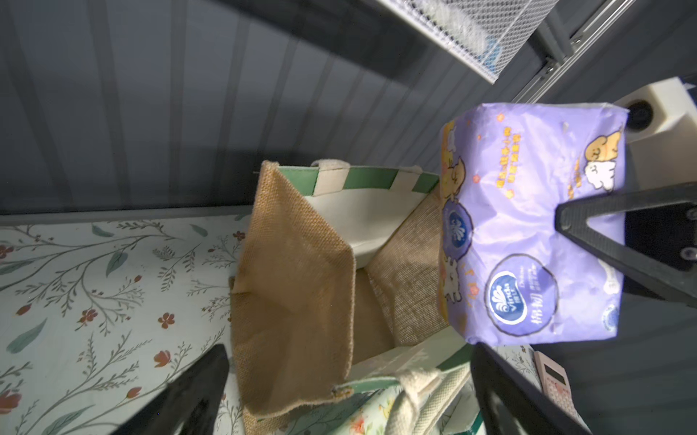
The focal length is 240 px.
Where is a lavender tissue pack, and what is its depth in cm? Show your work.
Location: (526, 157)
Edge pixels: (530, 343), (534, 104)
Size in the image = √((534 − 530)² + (343 − 104)²) = 239 px
Actual size ≈ 12.8 cm
Depth = focal length × actual size / size in the image = 240 × 12.8 / 239 = 12.9 cm
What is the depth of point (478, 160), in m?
0.14
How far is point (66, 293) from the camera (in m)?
0.26
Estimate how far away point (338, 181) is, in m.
0.25
